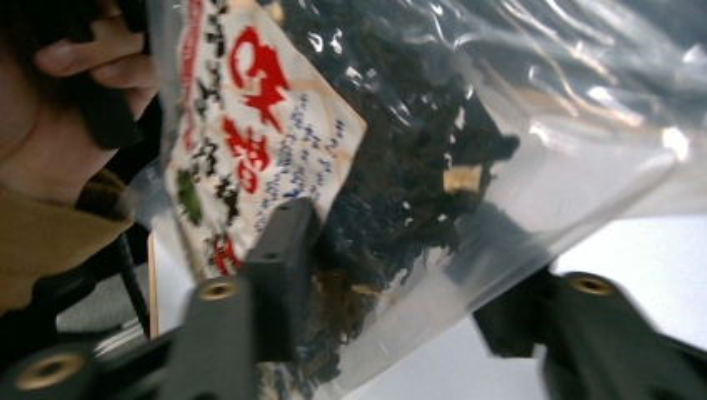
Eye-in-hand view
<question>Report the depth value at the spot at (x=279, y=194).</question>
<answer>13.1 cm</answer>
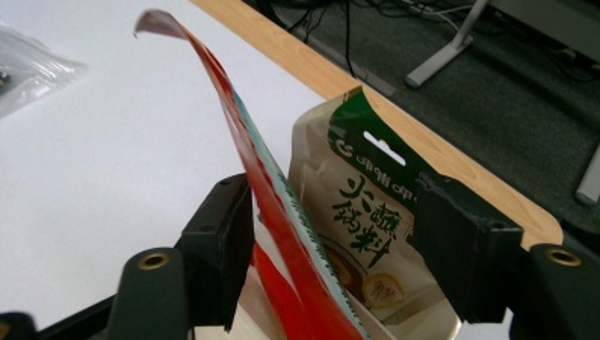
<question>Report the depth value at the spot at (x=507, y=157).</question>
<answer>126.6 cm</answer>
